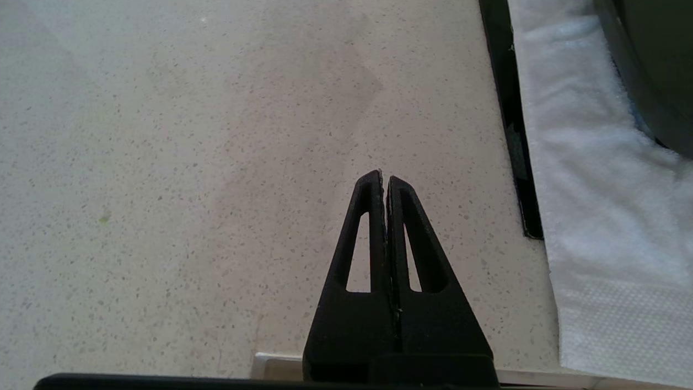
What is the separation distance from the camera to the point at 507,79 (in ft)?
1.181

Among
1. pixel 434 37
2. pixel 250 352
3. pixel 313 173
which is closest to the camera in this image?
pixel 250 352

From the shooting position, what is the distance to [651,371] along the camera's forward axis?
238 mm

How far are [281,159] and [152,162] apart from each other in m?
0.117

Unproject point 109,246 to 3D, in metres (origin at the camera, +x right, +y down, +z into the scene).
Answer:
(-0.190, 0.041, 0.285)

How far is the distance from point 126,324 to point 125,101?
225 millimetres

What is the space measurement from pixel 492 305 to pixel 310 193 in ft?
0.541

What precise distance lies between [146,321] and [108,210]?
10.5 cm

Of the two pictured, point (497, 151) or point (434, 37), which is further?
point (434, 37)

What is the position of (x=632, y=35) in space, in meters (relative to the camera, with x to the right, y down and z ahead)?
(0.249, -0.139, 0.312)

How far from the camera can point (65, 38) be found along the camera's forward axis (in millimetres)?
414

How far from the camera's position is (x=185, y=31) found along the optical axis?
0.412 m

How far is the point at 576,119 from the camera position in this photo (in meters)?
0.327

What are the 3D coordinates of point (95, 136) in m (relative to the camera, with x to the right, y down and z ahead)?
(-0.240, -0.056, 0.340)

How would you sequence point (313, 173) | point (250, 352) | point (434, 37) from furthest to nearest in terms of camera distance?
point (434, 37)
point (313, 173)
point (250, 352)

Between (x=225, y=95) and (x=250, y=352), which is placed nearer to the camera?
(x=250, y=352)

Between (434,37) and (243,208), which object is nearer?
(243,208)

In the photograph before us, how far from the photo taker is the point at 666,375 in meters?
0.236

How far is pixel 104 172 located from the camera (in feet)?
1.048

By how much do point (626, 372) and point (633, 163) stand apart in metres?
0.170

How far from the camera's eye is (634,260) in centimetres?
27.0

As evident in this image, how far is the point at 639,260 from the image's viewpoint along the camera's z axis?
269 mm

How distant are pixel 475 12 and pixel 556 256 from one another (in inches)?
11.56
